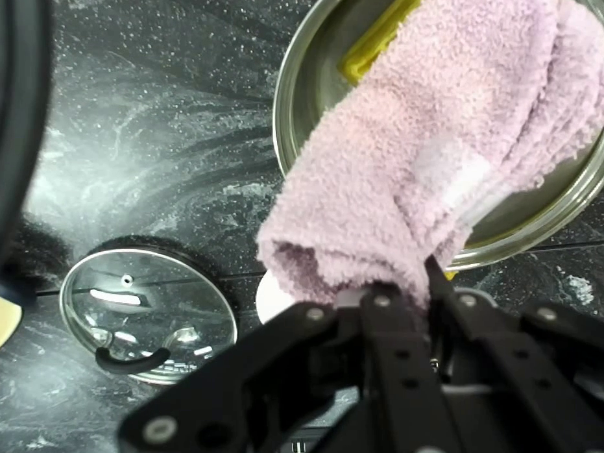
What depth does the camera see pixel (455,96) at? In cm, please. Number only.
14.6

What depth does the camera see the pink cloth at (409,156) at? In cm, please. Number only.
15.0

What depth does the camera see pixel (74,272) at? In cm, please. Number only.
44.2

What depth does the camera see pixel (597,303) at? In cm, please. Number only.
40.9

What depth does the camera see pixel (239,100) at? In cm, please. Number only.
34.5

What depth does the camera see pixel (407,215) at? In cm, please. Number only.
14.9

